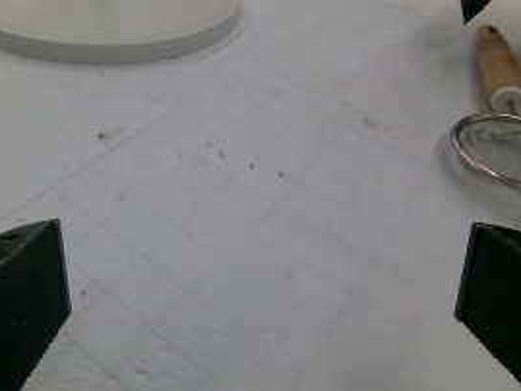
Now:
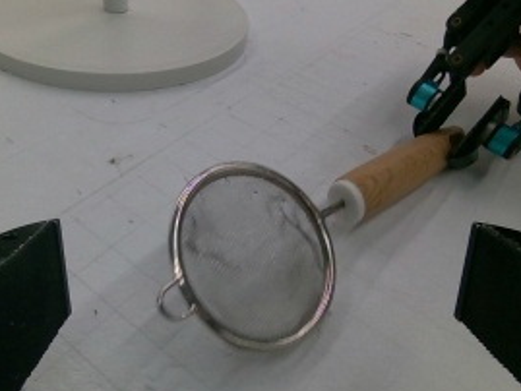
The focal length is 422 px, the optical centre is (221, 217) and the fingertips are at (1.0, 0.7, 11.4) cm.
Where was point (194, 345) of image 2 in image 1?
[188, 326]
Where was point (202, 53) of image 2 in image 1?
[194, 23]
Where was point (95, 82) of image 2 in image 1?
[82, 53]
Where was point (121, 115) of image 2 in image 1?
[109, 88]
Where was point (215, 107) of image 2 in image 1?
[209, 80]
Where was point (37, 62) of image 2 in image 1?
[20, 33]
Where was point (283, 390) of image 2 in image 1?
[283, 372]
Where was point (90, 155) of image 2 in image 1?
[77, 130]
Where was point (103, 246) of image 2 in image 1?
[92, 224]
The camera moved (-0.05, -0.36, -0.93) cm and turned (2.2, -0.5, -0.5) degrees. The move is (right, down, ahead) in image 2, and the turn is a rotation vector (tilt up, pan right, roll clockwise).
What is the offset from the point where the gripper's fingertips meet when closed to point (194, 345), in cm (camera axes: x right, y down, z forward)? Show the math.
Match in image 1: (188, 326)
Lens distortion: small
With the camera's turn undone = (188, 326) rotated by (-2.2, 0.5, 0.5) degrees = (190, 343)
Shift in x = 190 - 194 = -4 px, too small to triangulate
Depth by eye: about 15.3 cm
Right of the camera = (x - centre x) * depth / focal length = (194 - 221) * 15.3 / 422 = -1.0 cm
Down from the camera = (y - centre y) * depth / focal length = (345 - 217) * 15.3 / 422 = 4.6 cm
From the fingertips = (right, down, depth) - fingertips = (-1.0, 4.6, 15.3) - (1.0, 0.7, 11.4) = (-2.0, 3.9, 3.9) cm
Would closing now pinch that exact spot? no
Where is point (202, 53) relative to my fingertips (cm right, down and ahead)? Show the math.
Match in image 1: (194, 23)
Lens distortion: small
With the camera's turn undone = (194, 23) rotated by (-2.2, 0.5, 0.5) degrees = (200, 42)
Shift in y = 42 - 53 = -11 px
Pixels from centre = 42 - 217 = -175 px
Depth = (focal length * move down - pixels from centre * move ahead) / shift = (422 * (-0.36) - (-175) * (-0.93)) / (-11) = (-151.92 - 162.75) / (-11) = -314.67 / (-11) = 28.6 cm
Right of the camera = (x - centre x) * depth / focal length = (202 - 221) * 28.6 / 422 = -1.3 cm
Down from the camera = (y - centre y) * depth / focal length = (53 - 217) * 28.6 / 422 = -11.1 cm
From the fingertips = (right, down, depth) - fingertips = (-1.3, -11.1, 28.6) - (1.0, 0.7, 11.4) = (-2.3, -11.8, 17.2) cm
Would closing now pinch that exact spot? no
